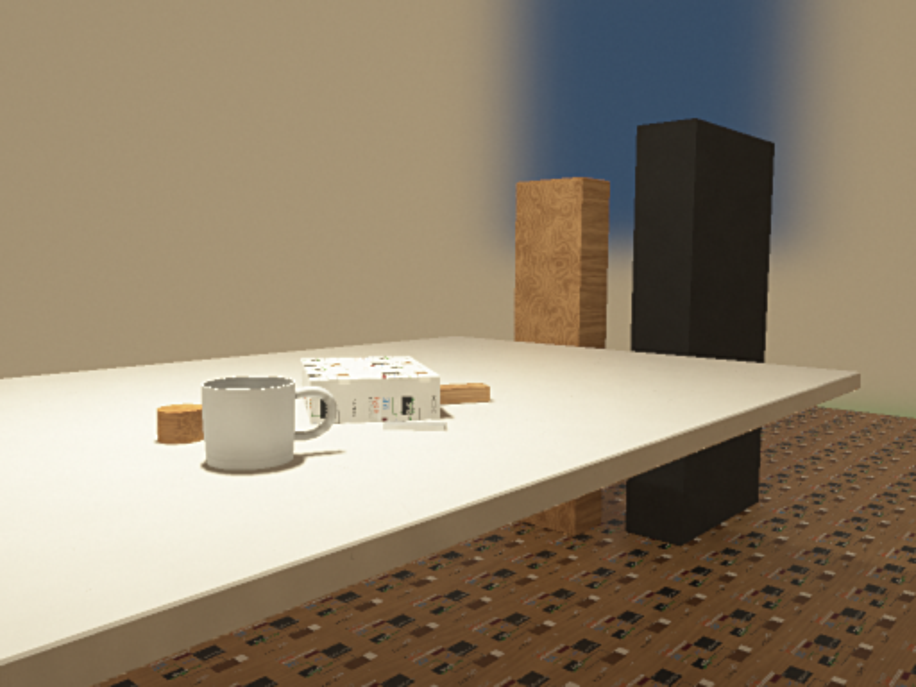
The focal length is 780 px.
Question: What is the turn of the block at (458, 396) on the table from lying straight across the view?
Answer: about 21°

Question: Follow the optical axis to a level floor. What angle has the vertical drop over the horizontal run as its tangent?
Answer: about 6°

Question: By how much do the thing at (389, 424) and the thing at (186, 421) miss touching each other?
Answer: about 0.186 meters

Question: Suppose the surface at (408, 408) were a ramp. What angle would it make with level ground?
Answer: about 90°

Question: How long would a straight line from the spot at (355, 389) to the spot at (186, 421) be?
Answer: about 0.190 meters

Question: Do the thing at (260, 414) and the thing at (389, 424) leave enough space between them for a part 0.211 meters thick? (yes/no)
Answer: no

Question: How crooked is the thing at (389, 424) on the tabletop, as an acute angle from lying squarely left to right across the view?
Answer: about 3°

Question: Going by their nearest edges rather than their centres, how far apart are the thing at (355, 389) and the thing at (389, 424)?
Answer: about 0.027 meters

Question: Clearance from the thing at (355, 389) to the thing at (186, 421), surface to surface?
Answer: about 0.118 meters

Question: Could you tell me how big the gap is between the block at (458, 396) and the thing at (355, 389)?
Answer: about 0.011 meters

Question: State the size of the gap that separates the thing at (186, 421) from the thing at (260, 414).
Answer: about 0.057 meters

